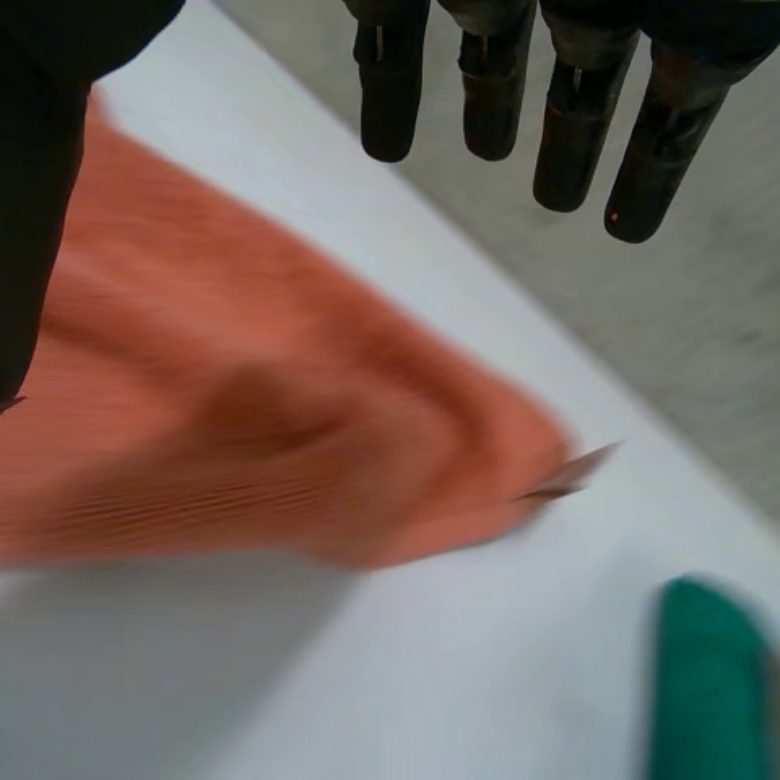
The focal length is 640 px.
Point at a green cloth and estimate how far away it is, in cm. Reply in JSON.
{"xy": [712, 722], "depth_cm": 26.2}
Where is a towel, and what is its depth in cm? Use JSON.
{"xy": [231, 397], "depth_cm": 27.7}
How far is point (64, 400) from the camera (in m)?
0.233
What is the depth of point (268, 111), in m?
0.548
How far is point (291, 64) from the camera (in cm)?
66.1
